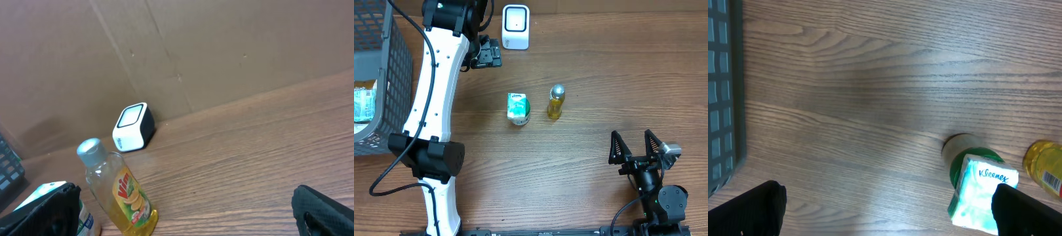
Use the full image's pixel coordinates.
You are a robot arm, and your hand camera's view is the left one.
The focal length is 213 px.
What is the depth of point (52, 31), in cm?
61.8
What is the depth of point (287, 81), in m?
0.576
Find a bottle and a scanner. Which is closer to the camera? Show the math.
Bottle: at (118, 190), depth: about 28.0 cm
Scanner: at (133, 126), depth: about 55.7 cm
Compare the depths: 28.0 < 55.7
Closer to the camera: bottle
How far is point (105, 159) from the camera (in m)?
0.276
